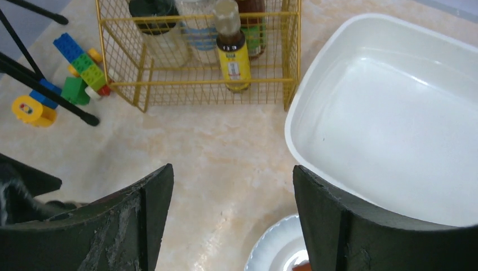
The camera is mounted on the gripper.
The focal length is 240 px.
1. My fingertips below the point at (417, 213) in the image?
No
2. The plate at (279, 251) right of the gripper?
Yes
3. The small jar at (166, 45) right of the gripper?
No
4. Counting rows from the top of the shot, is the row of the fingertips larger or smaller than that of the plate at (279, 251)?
Smaller
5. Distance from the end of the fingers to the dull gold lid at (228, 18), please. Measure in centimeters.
18.5 centimeters
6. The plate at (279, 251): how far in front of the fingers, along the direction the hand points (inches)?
0.6 inches
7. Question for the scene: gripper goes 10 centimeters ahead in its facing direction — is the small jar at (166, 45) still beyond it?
Yes
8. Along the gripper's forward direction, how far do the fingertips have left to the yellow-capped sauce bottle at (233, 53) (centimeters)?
19.7 centimeters
